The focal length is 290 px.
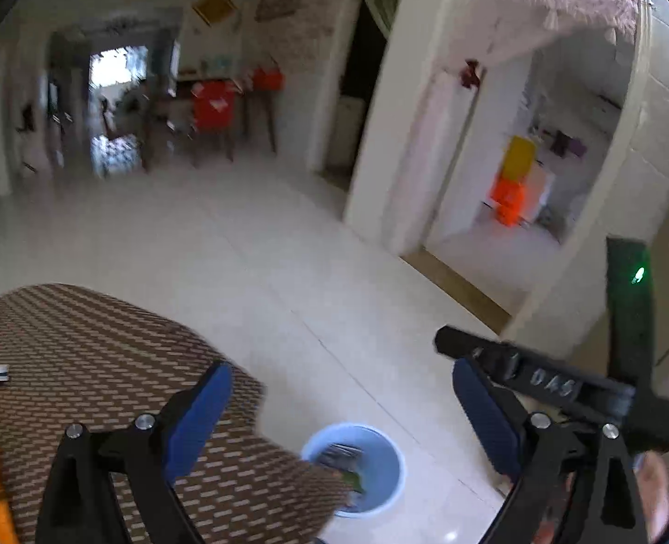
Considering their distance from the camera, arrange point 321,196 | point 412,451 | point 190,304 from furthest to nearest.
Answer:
point 321,196 > point 190,304 > point 412,451

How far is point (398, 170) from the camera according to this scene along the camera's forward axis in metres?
1.65

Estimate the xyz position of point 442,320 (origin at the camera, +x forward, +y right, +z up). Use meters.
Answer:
(1.360, 0.548, -0.244)

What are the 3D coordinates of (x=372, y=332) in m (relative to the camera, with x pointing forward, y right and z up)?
(1.215, 0.166, -0.261)

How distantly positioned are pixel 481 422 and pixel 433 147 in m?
1.72

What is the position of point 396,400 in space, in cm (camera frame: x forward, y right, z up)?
(95.7, 22.4, -46.7)

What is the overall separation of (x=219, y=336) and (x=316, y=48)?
2816mm

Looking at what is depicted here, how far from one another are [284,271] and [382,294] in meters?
0.51

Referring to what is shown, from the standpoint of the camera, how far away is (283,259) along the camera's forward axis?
4.918 feet

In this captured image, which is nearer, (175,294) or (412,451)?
(412,451)

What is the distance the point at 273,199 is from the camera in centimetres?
207.1

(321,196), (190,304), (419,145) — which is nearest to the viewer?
(190,304)

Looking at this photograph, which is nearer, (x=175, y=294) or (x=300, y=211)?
(x=175, y=294)

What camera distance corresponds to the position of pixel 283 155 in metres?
3.11

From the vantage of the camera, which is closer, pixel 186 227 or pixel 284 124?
pixel 186 227

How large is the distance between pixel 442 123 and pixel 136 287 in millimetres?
1824

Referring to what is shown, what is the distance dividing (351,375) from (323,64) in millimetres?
2742

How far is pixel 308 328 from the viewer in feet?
3.80

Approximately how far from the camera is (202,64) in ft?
9.83

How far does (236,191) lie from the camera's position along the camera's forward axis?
6.843ft

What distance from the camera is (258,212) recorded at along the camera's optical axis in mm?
1858

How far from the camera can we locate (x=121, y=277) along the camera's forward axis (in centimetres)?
112.3

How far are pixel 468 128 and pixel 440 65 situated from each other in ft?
1.69
